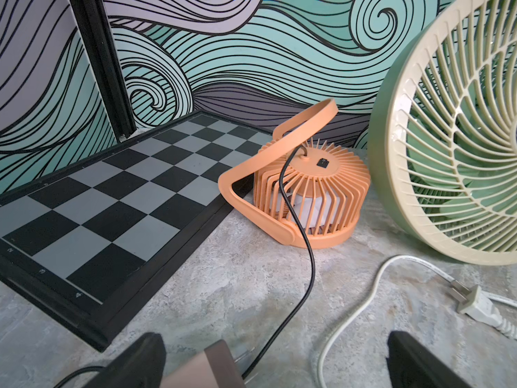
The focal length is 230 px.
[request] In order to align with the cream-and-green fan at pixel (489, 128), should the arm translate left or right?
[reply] Right.
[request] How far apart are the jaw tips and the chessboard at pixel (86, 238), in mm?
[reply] The fingertips are 172 mm from the chessboard at pixel (86, 238).
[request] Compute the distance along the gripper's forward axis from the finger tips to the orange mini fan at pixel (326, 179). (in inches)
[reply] 5.9 in more.
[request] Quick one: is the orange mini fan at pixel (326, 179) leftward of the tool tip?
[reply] nope
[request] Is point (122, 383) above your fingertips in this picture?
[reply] Nope.
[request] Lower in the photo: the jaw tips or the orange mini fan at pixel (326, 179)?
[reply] The jaw tips are lower in the photo.
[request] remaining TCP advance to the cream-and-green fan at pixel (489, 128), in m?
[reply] 0.134 m or so.
